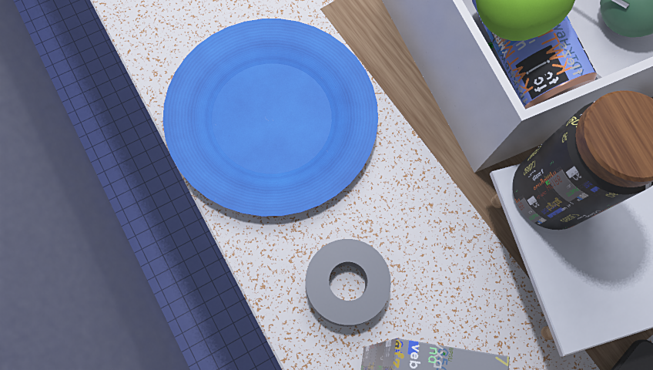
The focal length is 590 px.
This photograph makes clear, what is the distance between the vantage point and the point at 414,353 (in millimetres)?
318

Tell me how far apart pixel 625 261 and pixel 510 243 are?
0.310ft

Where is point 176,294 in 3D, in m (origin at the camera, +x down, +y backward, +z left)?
(0.201, -1.080, 0.276)

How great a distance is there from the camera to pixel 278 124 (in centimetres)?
53.7

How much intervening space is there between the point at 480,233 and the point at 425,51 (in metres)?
0.17

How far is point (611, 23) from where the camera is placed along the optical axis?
55.6 cm

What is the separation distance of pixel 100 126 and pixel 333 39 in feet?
2.52

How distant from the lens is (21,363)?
42.1 cm

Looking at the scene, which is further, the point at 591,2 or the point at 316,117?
the point at 591,2

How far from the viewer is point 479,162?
51.6cm

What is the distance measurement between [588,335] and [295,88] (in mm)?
323

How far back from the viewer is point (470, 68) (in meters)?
0.47

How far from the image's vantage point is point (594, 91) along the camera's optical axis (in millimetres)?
434

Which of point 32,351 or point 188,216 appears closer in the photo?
point 32,351

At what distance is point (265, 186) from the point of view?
0.51 m

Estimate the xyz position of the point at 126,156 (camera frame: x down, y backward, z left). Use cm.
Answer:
(-5.7, -115.4, 39.4)

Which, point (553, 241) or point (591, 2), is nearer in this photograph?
point (553, 241)

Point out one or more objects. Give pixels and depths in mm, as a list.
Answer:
- jar (589, 163): 353 mm
- plate (270, 117): 538 mm
